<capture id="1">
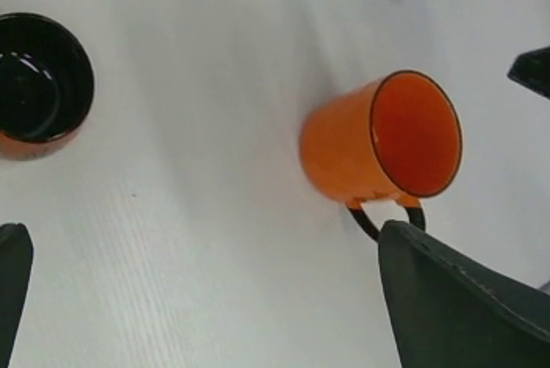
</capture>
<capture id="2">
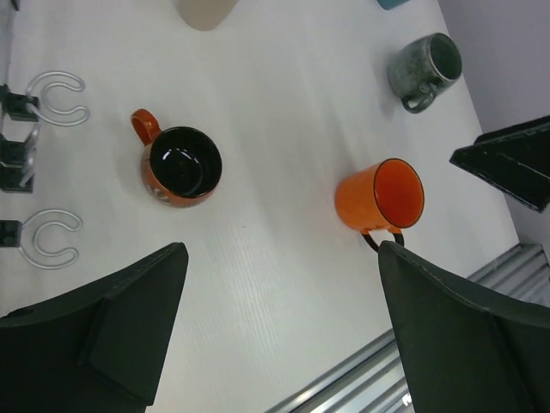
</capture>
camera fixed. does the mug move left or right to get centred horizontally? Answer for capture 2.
Right
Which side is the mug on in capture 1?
Left
